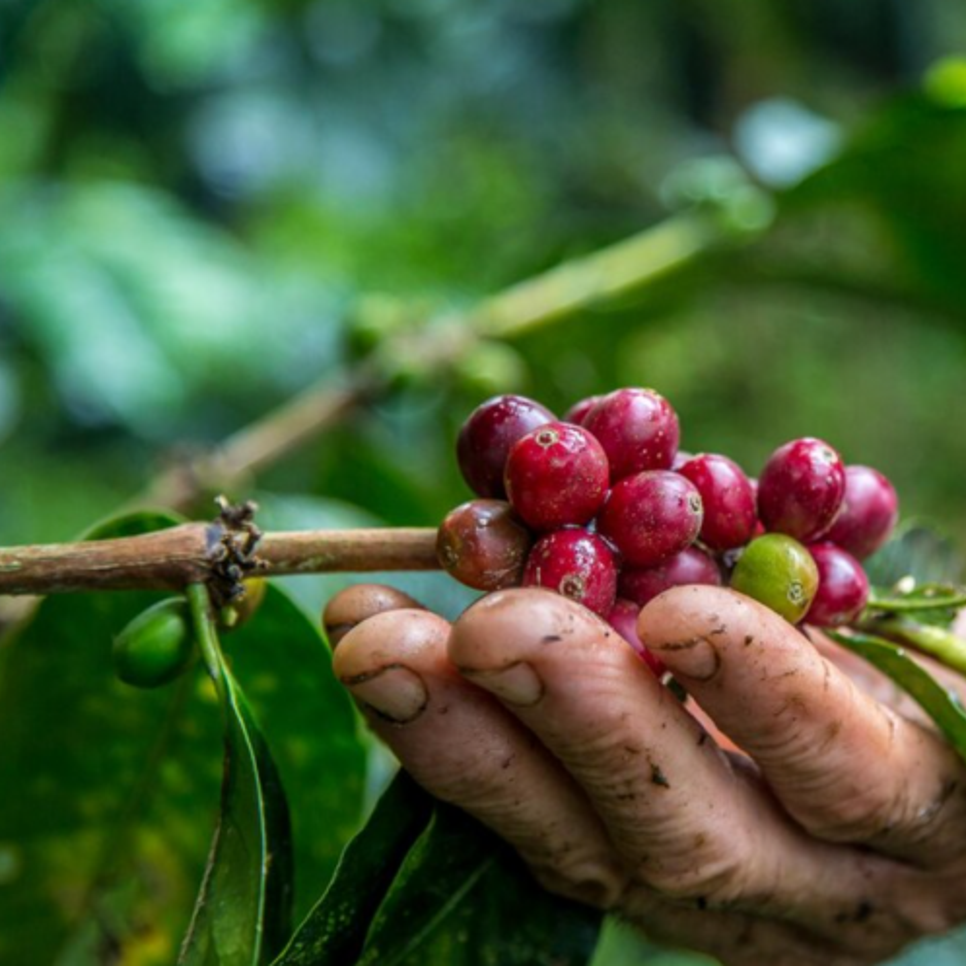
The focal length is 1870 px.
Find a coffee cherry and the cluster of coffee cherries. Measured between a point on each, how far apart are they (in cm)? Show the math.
Coffee cherry: at (556, 477), depth ≈ 25.3 cm
Cluster of coffee cherries: at (655, 514), depth ≈ 25.6 cm
Gap across the image ≈ 1.4 cm
Depth gap = 25.6 − 25.3 = 0.3 cm
Total distance = √(gap across the image² + depth gap²) = √(1.4² + 0.3²) = 1.4 cm
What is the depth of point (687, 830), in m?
0.266
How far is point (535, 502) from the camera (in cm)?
25.4
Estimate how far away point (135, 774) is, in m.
0.303
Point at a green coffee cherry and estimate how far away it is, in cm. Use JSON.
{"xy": [778, 576], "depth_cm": 26.1}
